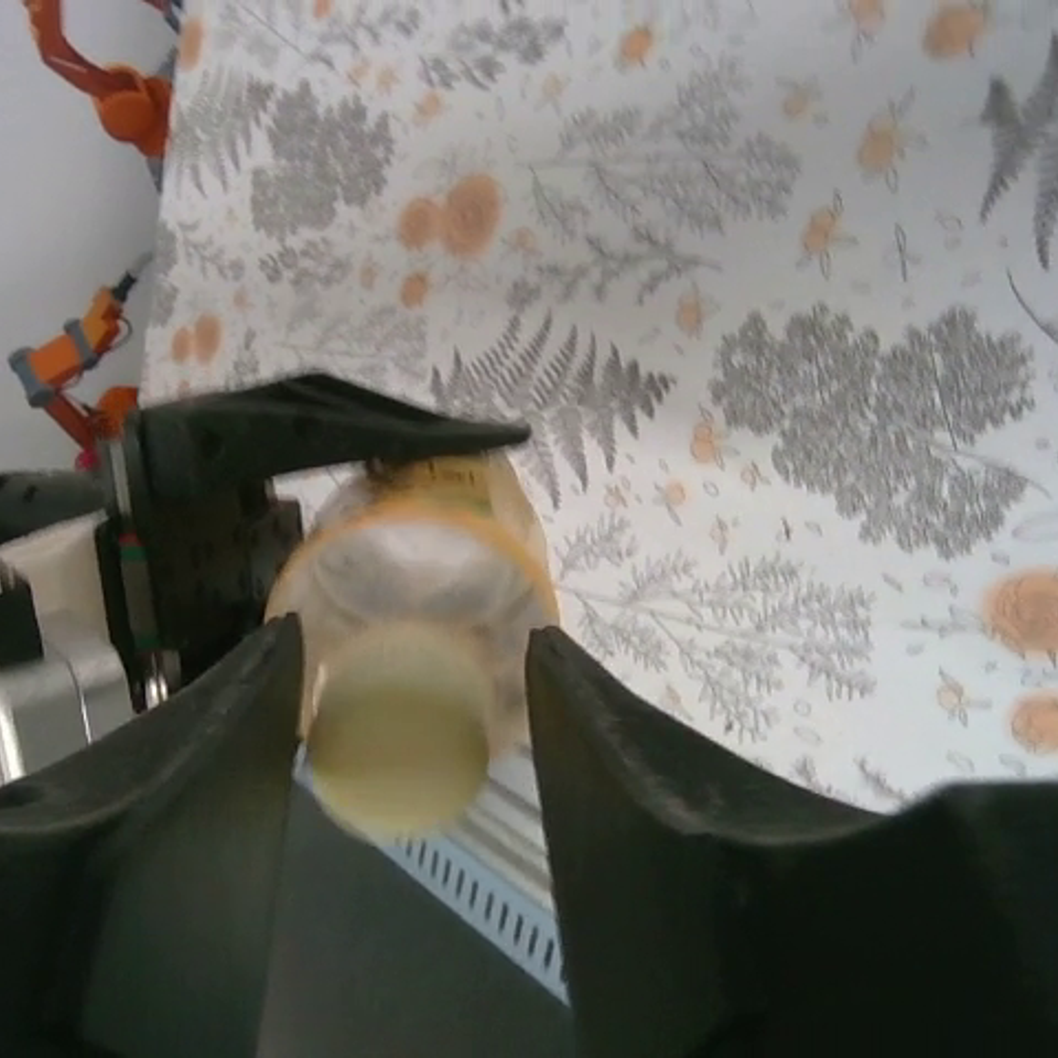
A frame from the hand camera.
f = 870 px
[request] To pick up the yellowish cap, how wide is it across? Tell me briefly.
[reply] 2.7 cm or so.
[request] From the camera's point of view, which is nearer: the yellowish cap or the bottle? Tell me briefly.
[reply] That would be the yellowish cap.
